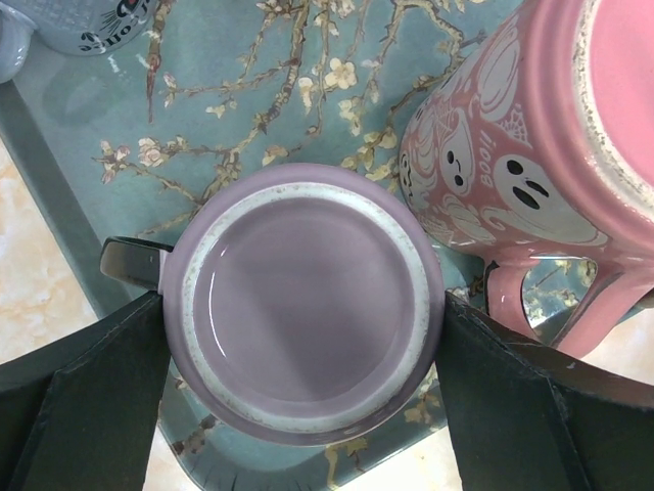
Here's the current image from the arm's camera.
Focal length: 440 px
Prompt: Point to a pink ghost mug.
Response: (575, 134)

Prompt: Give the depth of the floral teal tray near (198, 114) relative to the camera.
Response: about 8.2 inches

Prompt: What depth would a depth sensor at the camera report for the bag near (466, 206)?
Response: The camera can't see the bag from here.

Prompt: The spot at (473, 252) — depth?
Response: about 7.9 inches

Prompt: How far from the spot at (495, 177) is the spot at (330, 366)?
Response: about 2.8 inches

